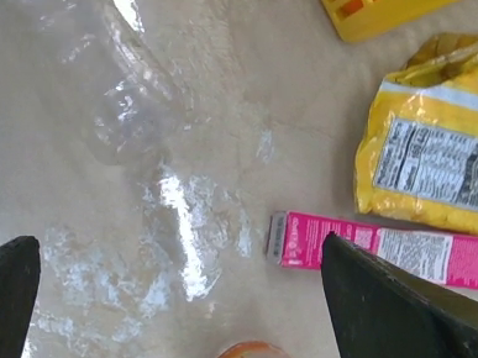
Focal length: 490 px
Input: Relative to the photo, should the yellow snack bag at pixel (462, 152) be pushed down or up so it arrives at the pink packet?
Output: down
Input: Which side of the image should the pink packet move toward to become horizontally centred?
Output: left
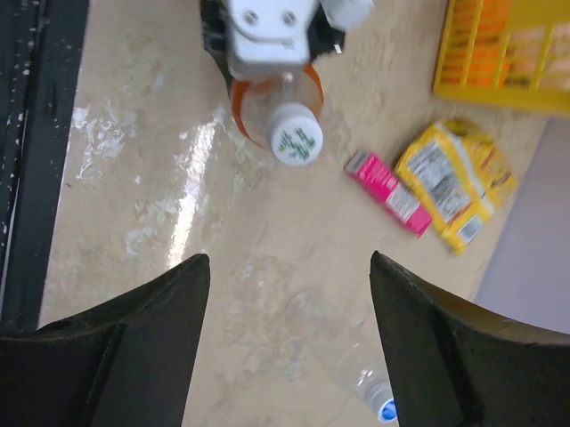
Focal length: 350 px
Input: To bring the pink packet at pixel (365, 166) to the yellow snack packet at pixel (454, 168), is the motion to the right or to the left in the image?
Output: right
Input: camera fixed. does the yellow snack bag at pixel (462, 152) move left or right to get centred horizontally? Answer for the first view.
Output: left
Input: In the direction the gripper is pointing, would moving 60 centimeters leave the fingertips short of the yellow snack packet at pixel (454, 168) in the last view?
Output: no
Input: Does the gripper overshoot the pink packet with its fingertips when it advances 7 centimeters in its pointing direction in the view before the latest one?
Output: no
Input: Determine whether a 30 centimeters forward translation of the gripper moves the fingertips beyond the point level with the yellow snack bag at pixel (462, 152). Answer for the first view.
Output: yes
